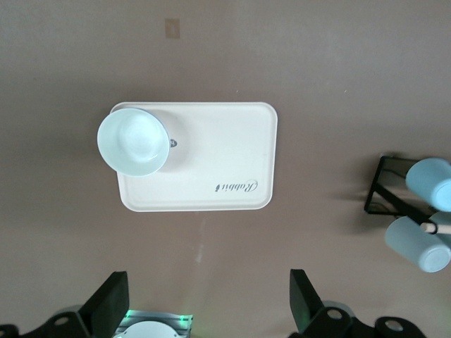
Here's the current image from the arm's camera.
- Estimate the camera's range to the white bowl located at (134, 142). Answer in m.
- 0.498 m
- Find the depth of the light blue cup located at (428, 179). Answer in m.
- 0.463 m
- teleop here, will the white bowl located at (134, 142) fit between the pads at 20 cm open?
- yes
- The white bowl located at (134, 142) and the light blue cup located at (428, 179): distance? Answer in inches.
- 20.4 in
